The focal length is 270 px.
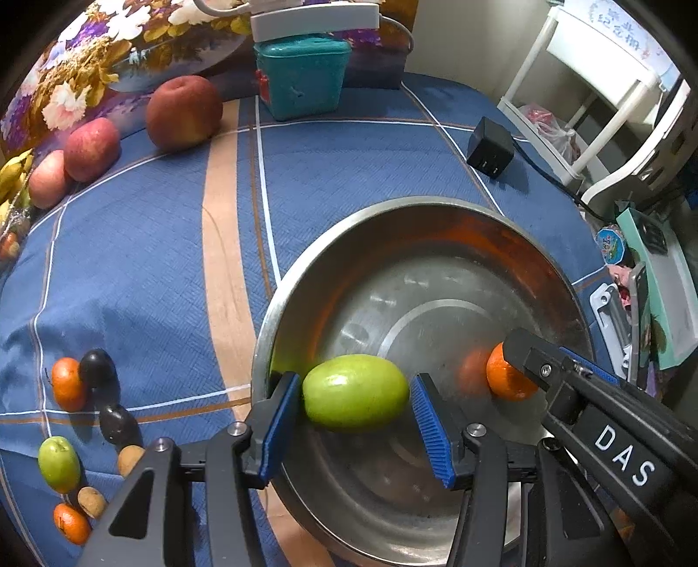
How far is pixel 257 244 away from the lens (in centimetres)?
16.1

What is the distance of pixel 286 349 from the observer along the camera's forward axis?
124 mm

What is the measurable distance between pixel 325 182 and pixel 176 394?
0.178 metres

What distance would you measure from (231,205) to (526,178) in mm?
322

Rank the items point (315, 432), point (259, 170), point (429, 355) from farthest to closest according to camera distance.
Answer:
point (259, 170), point (429, 355), point (315, 432)

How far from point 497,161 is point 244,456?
300 mm

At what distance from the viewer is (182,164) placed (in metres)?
0.177

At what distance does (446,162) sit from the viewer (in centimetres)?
22.5

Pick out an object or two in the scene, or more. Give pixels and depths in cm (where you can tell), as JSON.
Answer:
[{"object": "teal box", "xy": [301, 74]}, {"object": "black charger", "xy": [489, 148], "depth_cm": 20.4}, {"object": "green fruit", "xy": [356, 399], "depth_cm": 10.4}, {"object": "orange mandarin", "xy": [508, 380], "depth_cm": 13.6}, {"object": "large steel bowl", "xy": [436, 210], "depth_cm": 16.2}]

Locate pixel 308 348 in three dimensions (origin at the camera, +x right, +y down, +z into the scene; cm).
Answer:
(-2.4, 2.2, 13.9)

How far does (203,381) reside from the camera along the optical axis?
0.132m

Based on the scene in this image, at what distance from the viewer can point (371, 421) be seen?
107mm

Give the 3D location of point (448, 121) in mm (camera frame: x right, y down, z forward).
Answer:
(119, -232, 260)

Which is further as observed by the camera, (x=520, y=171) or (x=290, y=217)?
(x=520, y=171)

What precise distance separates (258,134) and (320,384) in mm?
225

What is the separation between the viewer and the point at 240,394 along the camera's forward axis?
0.134 meters

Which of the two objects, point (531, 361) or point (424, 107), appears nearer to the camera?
point (531, 361)

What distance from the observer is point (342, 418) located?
0.343ft
